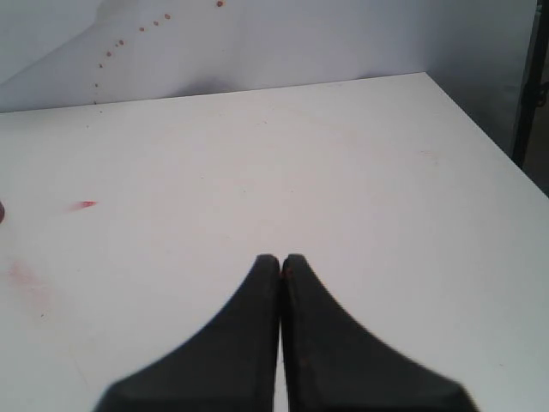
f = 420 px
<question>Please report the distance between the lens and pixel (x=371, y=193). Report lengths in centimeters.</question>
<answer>Approximately 44.6 centimeters.</answer>
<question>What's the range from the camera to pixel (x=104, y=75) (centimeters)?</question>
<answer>Looks like 69.3 centimeters.</answer>
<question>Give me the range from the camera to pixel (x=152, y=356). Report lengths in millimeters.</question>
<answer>I'd estimate 306 millimeters.</answer>
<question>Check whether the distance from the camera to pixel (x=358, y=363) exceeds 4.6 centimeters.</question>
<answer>Yes</answer>
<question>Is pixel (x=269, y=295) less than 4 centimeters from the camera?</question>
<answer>No</answer>
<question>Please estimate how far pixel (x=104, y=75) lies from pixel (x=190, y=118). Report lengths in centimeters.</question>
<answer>The distance is about 17.6 centimeters.</answer>
